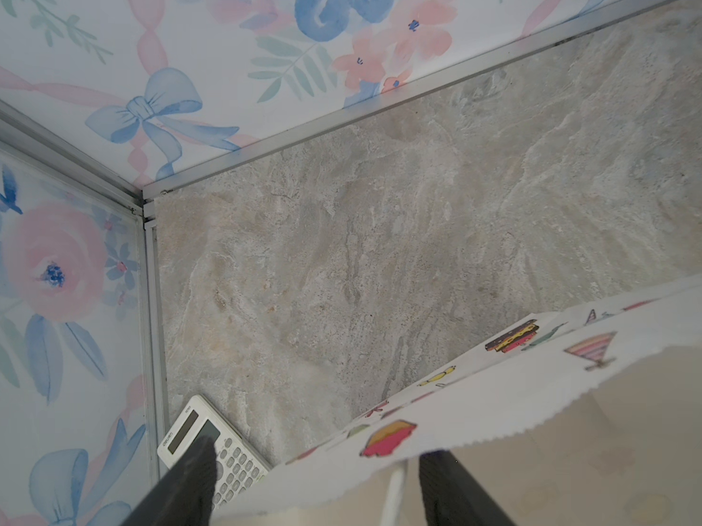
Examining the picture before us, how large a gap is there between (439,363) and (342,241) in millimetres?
166

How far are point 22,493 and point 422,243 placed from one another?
17.79 inches

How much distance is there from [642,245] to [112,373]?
613 millimetres

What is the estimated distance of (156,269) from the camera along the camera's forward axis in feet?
1.422

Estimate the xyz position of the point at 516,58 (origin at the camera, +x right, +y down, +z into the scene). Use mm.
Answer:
(196, -230, 412)

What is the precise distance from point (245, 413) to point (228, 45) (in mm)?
379

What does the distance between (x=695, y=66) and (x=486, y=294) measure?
0.313m

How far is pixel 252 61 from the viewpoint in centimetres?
35.5

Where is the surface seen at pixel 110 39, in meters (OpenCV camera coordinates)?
(-0.233, -0.203, 0.292)

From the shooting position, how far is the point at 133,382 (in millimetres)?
412

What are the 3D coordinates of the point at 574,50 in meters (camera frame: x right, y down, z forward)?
(0.255, -0.230, 0.403)

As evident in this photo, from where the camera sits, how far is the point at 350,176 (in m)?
0.407

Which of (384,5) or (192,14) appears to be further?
(384,5)

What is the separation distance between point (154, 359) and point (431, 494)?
43.1cm

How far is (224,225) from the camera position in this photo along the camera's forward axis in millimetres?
417

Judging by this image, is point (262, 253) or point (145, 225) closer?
point (262, 253)

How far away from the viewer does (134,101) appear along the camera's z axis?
0.353 metres

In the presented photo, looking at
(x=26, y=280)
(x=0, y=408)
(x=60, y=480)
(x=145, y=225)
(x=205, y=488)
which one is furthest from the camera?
(x=145, y=225)

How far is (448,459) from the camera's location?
8.3cm

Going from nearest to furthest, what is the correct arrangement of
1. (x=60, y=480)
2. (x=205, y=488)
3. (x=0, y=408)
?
(x=205, y=488)
(x=0, y=408)
(x=60, y=480)

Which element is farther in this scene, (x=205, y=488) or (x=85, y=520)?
(x=85, y=520)

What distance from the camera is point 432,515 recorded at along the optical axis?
85mm

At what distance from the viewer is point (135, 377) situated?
41.9 cm
